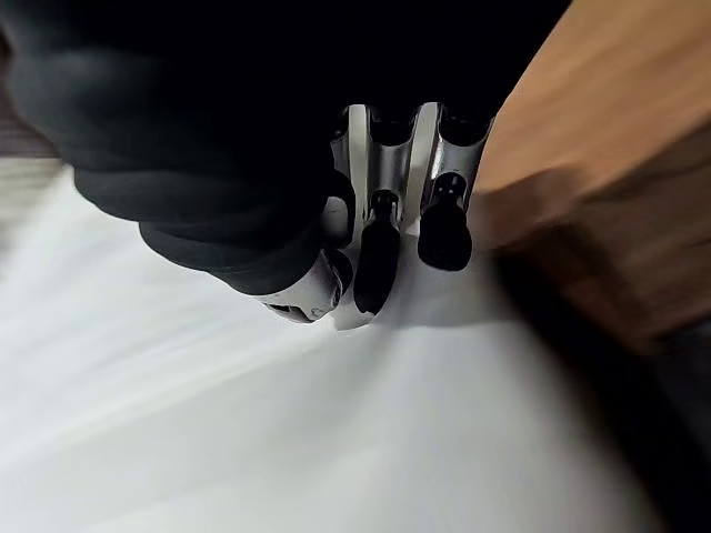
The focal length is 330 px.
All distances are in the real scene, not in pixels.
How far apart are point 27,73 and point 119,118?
0.016 metres

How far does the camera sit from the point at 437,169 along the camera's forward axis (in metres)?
0.130

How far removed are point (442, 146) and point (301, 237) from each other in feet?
0.259

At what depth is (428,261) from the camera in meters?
0.122

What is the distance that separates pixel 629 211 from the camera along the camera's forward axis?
0.200 meters

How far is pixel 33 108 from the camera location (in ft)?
0.140

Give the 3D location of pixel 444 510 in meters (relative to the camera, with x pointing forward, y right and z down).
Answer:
(0.126, 0.037, 0.087)

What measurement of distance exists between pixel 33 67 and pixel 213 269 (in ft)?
0.125

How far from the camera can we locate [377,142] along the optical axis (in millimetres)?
132

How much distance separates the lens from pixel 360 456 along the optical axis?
0.139 metres

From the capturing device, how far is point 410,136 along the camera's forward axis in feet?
0.429

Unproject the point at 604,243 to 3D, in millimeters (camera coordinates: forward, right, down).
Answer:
(211, 163, -23)

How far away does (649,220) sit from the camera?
0.664 feet

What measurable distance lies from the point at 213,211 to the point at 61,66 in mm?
24

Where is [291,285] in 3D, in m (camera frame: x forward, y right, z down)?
(0.087, -0.014, 0.002)

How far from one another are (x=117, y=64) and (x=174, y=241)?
2.8cm

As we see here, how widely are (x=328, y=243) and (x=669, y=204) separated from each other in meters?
0.216

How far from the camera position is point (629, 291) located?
0.756 feet
